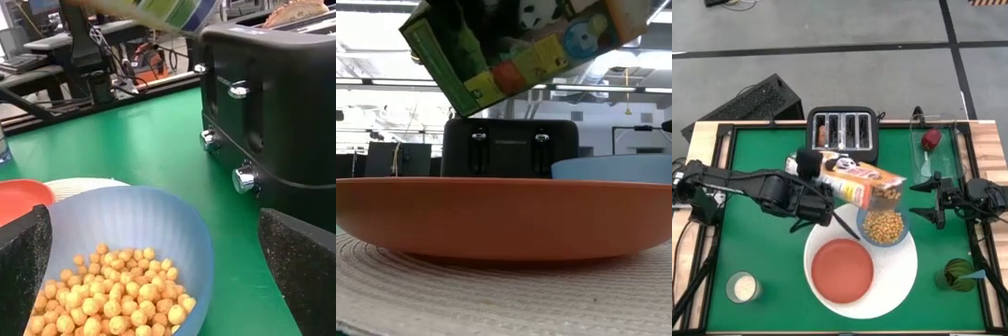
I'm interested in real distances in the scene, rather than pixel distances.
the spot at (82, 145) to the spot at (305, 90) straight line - 42.6 cm
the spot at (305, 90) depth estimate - 22.3 cm
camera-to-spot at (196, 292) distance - 21.4 cm
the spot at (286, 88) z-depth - 23.1 cm
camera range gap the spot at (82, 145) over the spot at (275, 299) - 32.7 cm
